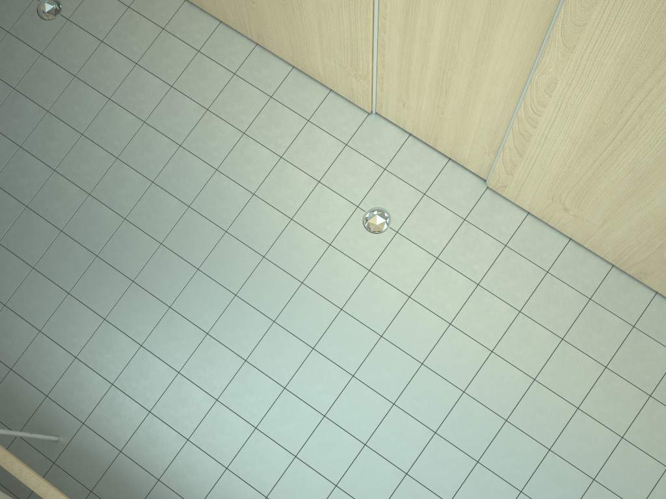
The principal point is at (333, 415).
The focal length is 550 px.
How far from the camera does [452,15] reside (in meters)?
2.70

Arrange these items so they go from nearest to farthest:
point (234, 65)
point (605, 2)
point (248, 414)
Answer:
point (605, 2) < point (248, 414) < point (234, 65)

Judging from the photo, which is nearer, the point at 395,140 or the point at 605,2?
the point at 605,2

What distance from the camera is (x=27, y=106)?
3.97 metres

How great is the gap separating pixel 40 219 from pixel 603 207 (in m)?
3.67

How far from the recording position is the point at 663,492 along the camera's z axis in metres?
3.42

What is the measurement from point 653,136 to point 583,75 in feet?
1.42

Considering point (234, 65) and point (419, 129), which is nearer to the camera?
point (419, 129)

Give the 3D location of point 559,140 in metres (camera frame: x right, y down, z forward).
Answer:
(1.20, -1.46, 2.94)

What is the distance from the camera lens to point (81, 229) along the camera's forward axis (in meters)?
3.84

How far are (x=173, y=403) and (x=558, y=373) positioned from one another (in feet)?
8.25

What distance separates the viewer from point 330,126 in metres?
3.82

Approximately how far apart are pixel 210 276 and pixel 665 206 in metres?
2.71

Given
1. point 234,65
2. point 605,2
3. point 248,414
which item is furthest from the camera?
point 234,65

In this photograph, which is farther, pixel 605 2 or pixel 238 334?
pixel 238 334

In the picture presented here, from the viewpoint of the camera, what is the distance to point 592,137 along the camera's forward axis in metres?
2.78

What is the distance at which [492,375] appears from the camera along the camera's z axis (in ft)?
11.7

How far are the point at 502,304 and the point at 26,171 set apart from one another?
344 cm

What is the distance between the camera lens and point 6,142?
3949mm

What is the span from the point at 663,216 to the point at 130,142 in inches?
135

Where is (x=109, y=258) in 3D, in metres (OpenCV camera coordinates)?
(-1.54, -1.07, 3.80)

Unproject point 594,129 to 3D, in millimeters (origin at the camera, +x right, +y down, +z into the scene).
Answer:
(1289, -1409, 2728)

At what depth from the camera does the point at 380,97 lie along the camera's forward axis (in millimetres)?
3625
